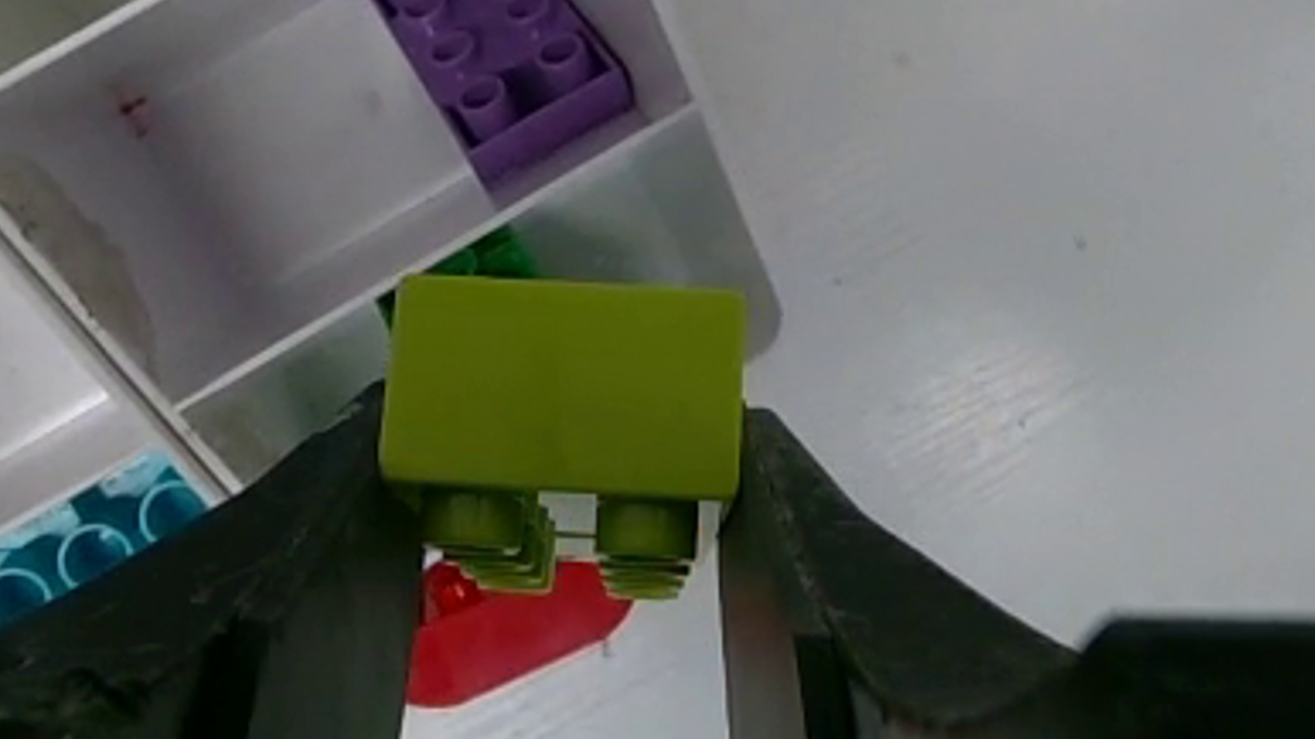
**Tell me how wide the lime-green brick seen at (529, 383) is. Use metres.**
0.018 m

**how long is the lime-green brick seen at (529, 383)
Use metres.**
0.032 m

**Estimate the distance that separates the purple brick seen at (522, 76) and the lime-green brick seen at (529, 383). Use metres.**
0.136 m

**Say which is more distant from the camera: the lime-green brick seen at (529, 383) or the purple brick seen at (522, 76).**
The purple brick

